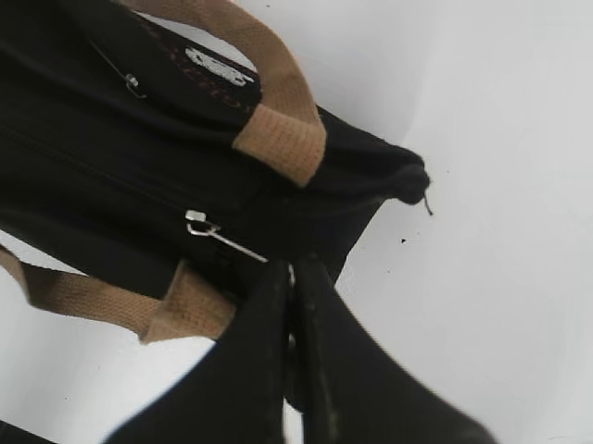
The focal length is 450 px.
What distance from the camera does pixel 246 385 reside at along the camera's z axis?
2.68 inches

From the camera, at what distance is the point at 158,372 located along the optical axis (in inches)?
13.43

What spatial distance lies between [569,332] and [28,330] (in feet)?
1.31

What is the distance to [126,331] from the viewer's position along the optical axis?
0.34 m

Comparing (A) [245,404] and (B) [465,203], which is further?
(B) [465,203]

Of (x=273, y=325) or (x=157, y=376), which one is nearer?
(x=273, y=325)

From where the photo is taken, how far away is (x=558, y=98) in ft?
1.04

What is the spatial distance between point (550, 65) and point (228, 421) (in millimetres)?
336

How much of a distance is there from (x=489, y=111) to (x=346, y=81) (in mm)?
101

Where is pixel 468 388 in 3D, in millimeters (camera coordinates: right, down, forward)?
(129, 140, 348)

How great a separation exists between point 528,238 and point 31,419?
393mm

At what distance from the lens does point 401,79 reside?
313 millimetres

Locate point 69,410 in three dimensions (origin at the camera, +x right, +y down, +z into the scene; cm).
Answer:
(-17.2, 15.4, 34.4)

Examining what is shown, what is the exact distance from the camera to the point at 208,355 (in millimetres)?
78

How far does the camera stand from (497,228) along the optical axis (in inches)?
12.98

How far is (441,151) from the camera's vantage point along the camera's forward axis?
0.32m

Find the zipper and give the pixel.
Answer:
(215, 236)

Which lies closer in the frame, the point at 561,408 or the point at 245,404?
the point at 245,404
